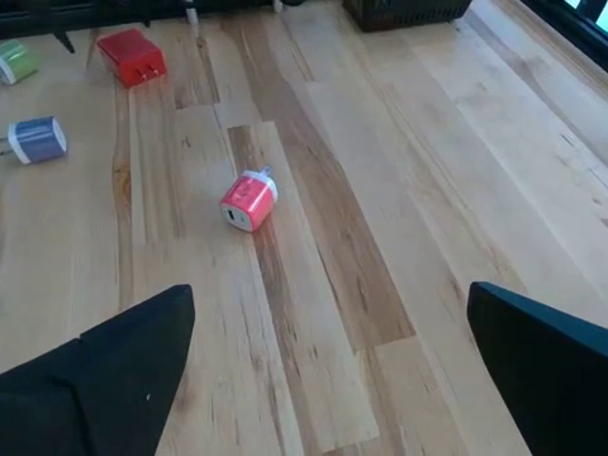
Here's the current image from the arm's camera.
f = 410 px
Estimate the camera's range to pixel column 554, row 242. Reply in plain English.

12.1in or so.

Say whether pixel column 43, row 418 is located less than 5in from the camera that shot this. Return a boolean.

True

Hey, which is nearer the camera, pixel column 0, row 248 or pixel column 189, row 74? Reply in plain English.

Pixel column 0, row 248.

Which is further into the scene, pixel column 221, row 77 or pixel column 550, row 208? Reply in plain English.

Pixel column 221, row 77 is the more distant one.

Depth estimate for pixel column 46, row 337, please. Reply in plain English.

Its depth is about 10.3in.

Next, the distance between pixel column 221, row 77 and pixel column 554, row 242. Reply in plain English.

That's roughly 13.5in.

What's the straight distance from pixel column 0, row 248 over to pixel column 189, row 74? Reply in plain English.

I get 9.6in.

